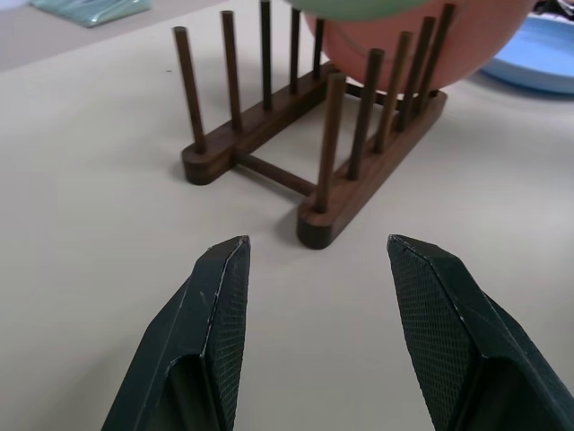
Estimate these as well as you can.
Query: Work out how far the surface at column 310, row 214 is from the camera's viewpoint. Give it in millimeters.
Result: Depth: 202 mm.
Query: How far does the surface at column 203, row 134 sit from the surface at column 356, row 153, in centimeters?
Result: Somewhere around 10.0 cm.
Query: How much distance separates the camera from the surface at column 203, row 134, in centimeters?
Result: The camera is 23.3 cm from the surface at column 203, row 134.
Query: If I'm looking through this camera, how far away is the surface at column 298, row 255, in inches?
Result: I'd estimate 8.0 in.
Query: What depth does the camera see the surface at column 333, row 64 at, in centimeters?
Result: Roughly 33.5 cm from the viewpoint.
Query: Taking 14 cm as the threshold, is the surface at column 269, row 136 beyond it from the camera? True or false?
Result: True.
